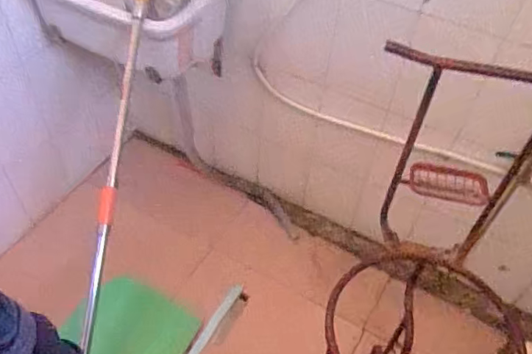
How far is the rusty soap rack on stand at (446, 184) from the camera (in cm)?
102.8
